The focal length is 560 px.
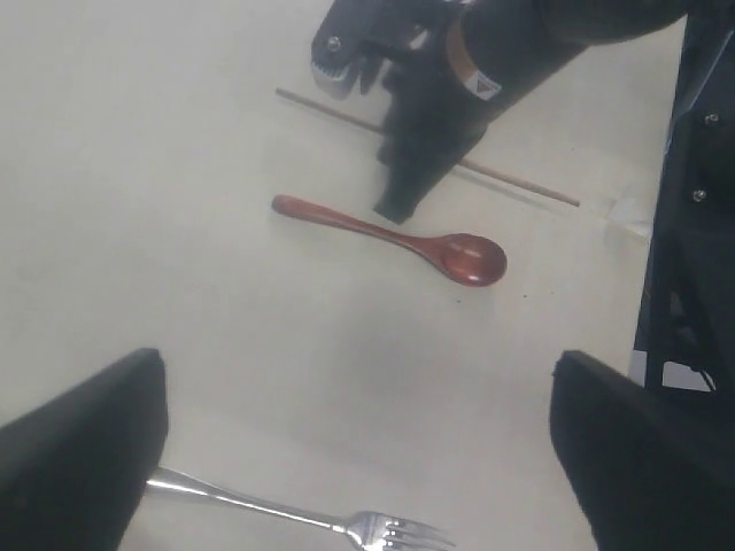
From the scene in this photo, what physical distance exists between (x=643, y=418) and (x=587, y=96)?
0.458 m

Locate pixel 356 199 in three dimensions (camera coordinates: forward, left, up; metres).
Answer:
(0.439, 0.007, 0.040)

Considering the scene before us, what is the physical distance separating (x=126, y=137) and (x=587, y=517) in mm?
423

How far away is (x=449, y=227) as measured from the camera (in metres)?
0.441

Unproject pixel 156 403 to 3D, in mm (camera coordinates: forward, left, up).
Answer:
(105, 38, -28)

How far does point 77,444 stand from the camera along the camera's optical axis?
79 millimetres

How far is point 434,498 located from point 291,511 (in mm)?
95

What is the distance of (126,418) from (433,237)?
1.177ft

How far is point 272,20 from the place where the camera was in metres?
0.480

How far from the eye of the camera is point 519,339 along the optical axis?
1.380 feet

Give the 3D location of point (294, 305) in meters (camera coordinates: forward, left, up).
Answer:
(0.409, 0.052, -0.040)

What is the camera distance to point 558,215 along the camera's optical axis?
1.493 feet

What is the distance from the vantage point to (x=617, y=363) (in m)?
0.424

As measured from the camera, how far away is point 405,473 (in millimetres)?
384

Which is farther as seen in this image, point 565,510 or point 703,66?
point 703,66

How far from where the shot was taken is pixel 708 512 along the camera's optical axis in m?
0.065

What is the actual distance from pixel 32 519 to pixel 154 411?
0.038 m

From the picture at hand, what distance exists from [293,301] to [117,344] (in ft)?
0.399

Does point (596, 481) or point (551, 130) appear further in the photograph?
point (551, 130)

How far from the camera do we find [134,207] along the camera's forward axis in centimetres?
41.8

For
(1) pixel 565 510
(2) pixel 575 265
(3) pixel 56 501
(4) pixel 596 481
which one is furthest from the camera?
(2) pixel 575 265

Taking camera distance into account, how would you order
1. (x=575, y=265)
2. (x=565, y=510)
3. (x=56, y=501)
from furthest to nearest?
(x=575, y=265) > (x=565, y=510) > (x=56, y=501)
